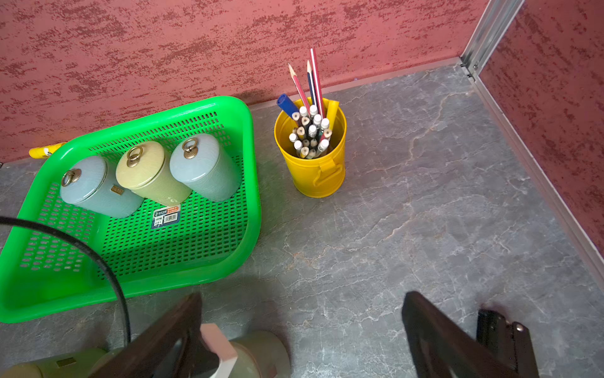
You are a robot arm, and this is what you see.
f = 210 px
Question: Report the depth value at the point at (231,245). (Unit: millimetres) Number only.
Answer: 344

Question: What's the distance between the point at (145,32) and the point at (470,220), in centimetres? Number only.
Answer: 57.1

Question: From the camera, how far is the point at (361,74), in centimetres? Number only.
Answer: 46.4

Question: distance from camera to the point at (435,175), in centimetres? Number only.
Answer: 33.3

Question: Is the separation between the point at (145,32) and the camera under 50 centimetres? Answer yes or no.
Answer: yes

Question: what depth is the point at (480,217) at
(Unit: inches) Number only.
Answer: 11.7

